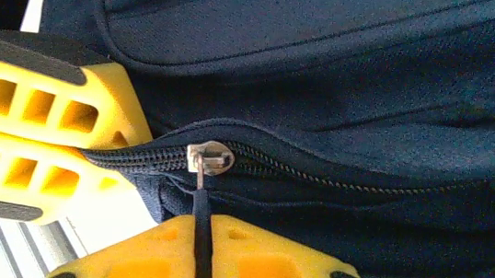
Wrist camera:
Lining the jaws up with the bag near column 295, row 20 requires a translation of 3 cm right and 4 cm up.
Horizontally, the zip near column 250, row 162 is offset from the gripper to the right.
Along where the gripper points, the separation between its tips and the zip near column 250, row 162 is 2 cm.
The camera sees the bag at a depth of 12 cm.
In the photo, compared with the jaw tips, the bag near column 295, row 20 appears higher.
